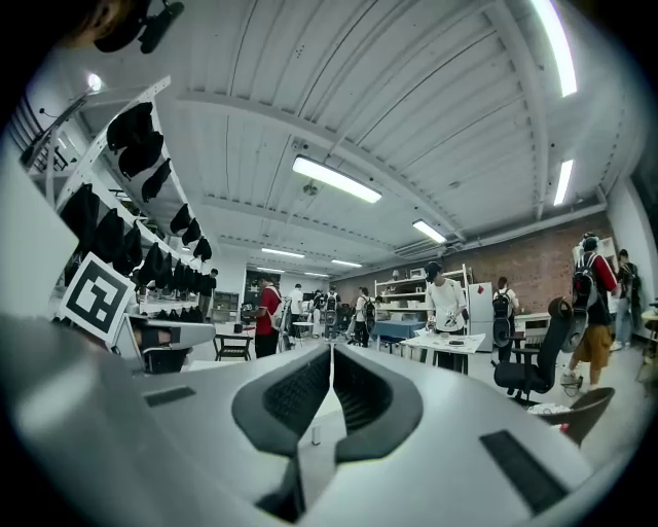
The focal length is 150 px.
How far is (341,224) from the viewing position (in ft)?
11.546

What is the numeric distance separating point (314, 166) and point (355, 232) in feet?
8.208

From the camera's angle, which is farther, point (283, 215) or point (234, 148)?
point (283, 215)

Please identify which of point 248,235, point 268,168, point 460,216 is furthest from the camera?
point 248,235

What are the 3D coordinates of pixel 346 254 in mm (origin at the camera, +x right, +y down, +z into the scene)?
(502, -478, 5285)

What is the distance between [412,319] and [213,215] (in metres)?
5.749

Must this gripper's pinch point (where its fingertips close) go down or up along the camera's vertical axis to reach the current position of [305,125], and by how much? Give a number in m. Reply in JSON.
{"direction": "up", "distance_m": 1.473}

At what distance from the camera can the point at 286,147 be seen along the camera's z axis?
5.164 feet

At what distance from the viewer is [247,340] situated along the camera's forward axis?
1.878m

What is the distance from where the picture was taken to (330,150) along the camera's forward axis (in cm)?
140.9

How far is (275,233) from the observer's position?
3967mm

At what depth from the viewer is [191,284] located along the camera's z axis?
120.8cm

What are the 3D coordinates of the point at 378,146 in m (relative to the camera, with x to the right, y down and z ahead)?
(0.550, -1.446, 1.522)

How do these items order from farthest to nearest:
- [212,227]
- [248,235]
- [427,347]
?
[248,235]
[212,227]
[427,347]

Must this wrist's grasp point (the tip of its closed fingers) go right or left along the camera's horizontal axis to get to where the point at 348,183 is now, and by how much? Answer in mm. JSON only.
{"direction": "right", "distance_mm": 195}

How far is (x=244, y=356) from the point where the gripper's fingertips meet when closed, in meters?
2.487

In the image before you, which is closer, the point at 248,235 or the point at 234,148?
the point at 234,148

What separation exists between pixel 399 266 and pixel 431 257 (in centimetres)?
111.7

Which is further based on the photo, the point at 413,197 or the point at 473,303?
the point at 473,303

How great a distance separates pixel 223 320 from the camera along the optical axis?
4342mm

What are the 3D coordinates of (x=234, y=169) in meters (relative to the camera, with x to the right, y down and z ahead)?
(-1.422, -1.452, 1.821)

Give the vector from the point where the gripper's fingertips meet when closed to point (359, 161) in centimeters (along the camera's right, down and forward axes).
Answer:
(31.3, -127.5, 143.7)

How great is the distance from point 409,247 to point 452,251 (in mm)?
1213

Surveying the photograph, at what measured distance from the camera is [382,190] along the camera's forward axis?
2.313 meters

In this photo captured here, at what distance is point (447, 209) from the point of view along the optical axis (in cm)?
254.0

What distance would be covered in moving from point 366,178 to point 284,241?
3.170m

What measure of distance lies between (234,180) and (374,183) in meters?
2.209
